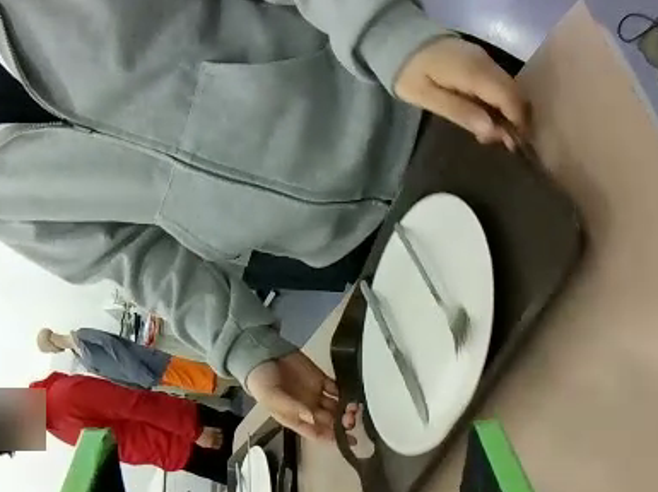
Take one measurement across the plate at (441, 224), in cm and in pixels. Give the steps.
True size ≈ 24.4 cm
Edge pixels: (405, 455), (450, 196)
Size in the image = √((450 - 405)² + (455 - 196)²) = 263 px
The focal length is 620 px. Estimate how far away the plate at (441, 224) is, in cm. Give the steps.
Depth = focal length × true size / size in the image = 620 × 24.4 / 263 = 57.5 cm
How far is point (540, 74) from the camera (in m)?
0.504
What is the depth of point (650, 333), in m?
0.351
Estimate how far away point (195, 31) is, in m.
0.558
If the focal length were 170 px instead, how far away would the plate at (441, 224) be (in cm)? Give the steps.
Depth = focal length × true size / size in the image = 170 × 24.4 / 263 = 15.8 cm
